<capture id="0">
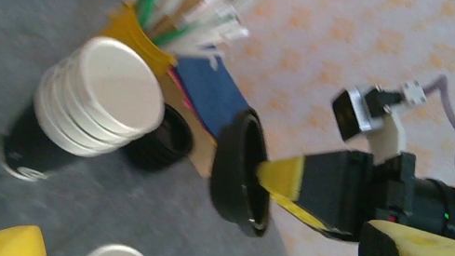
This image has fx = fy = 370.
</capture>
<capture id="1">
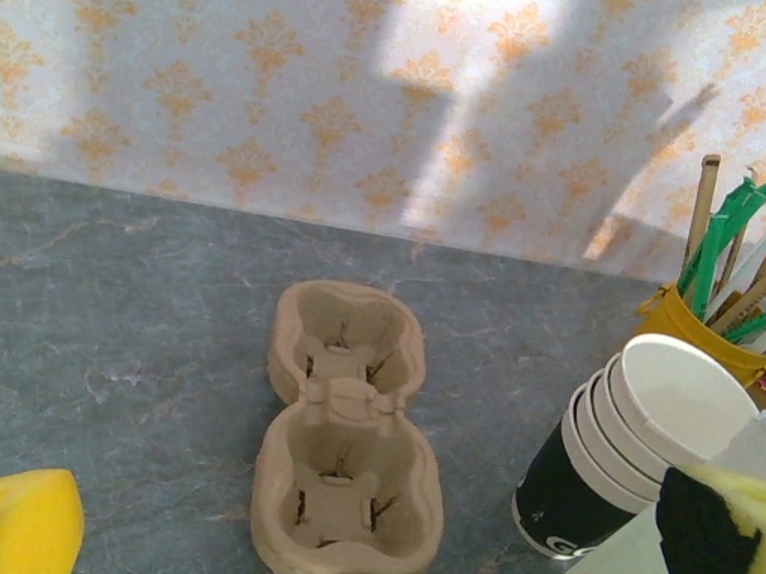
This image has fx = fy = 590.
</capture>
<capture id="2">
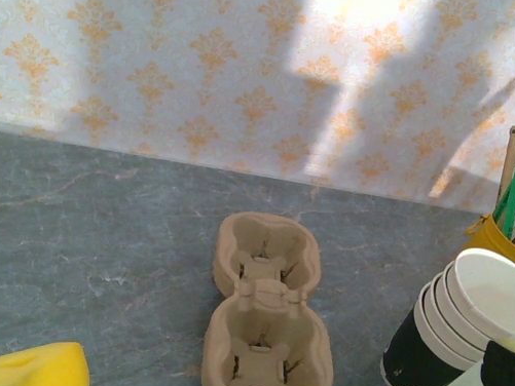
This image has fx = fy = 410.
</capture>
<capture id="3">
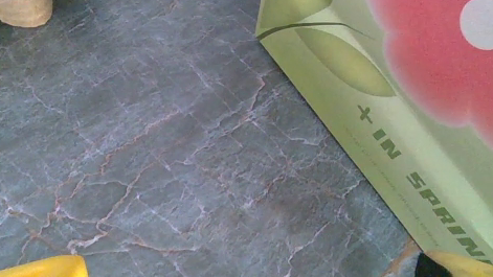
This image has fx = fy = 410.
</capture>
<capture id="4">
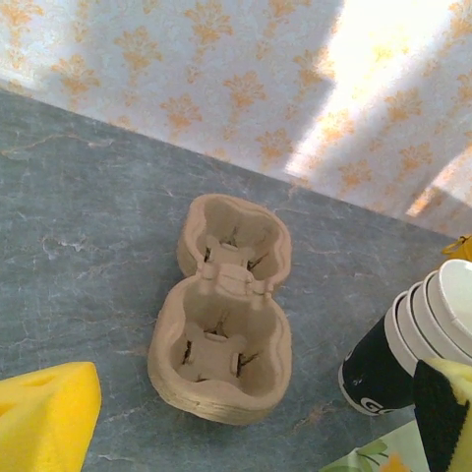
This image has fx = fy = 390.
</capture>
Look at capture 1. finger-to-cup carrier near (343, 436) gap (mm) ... 280
